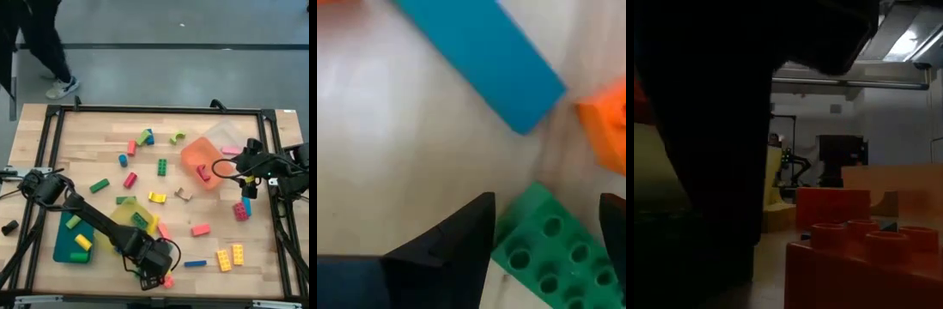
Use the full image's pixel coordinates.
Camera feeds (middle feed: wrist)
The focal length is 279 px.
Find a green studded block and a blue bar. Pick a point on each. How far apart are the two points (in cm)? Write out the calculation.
Green studded block: pixel (558, 257), depth ≈ 10.4 cm
Blue bar: pixel (481, 56), depth ≈ 8.9 cm
Gap across the image ≈ 7.5 cm
Depth gap = 10.4 − 8.9 = 1.5 cm
Straight-line distance = √(gap across the image² + depth gap²) = √(7.5² + 1.5²) = 7.6 cm
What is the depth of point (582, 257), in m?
0.107
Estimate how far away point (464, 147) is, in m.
0.107
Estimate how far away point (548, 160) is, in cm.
11.6
